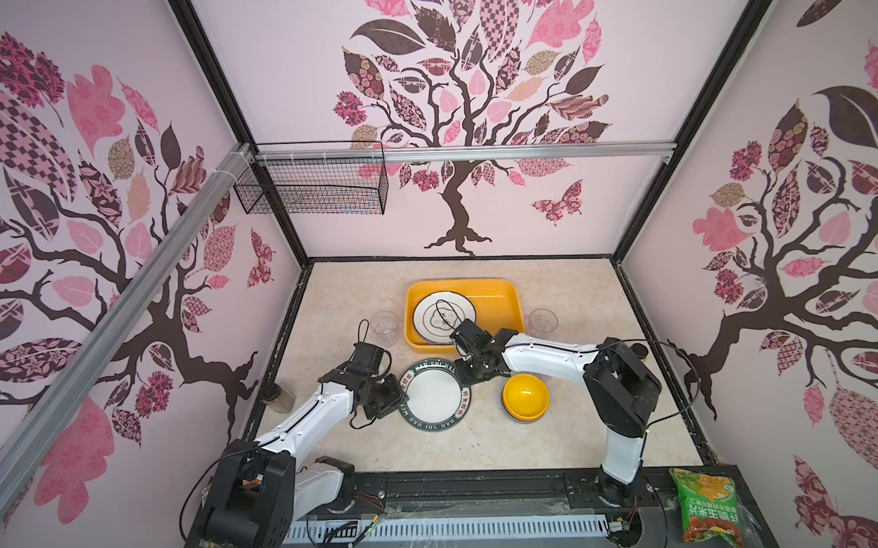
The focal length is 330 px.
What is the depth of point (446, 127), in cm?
91.0
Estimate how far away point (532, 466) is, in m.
0.80
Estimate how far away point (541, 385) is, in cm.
84.9
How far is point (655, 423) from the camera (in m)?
0.52
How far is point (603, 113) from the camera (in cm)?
88.0
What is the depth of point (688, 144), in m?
0.91
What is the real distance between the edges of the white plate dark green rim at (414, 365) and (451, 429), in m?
0.20
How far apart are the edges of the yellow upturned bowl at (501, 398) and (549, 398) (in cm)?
12.0
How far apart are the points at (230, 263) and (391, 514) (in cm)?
72.4
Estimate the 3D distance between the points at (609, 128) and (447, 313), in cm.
70.6
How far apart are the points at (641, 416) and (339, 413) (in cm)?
48.2
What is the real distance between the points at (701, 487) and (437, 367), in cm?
65.6
